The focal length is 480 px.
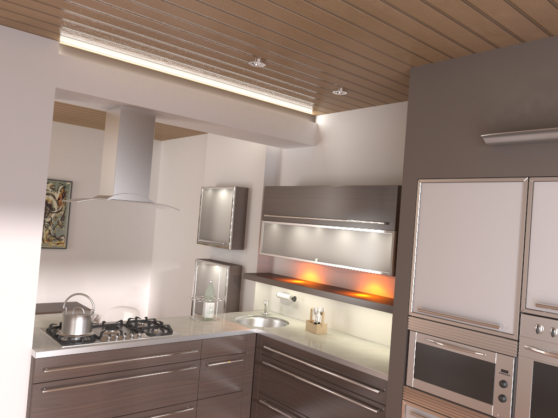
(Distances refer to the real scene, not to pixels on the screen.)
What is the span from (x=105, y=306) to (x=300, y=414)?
3.57m

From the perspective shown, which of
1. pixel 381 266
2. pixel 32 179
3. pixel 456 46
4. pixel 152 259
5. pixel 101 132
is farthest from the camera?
pixel 152 259

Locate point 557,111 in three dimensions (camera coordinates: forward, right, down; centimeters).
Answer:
(219, 126, -44)

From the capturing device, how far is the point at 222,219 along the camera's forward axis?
184 inches

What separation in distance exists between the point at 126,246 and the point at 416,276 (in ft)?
14.5

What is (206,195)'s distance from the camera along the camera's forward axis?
4938 millimetres

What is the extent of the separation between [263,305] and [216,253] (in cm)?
82

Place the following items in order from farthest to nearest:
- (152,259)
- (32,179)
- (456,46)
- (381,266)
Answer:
(152,259) > (381,266) > (32,179) > (456,46)

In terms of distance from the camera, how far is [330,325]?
393cm

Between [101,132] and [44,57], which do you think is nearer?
[44,57]

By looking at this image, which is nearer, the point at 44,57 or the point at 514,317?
the point at 514,317

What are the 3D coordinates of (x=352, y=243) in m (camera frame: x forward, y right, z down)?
(3.42, 0.52, 0.24)

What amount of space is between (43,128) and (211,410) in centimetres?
224

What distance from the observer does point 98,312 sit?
19.6 ft

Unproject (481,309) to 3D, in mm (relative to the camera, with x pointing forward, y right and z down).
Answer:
(2391, 1004, 500)

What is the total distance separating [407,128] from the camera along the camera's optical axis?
2.80m

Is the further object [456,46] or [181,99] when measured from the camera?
[181,99]

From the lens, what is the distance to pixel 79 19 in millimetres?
2467

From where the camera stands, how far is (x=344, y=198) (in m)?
3.50

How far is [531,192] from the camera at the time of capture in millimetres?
2250

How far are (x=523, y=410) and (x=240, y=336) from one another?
2.03 metres

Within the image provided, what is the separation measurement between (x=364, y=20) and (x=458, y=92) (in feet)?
2.32

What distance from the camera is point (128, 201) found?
3228 mm
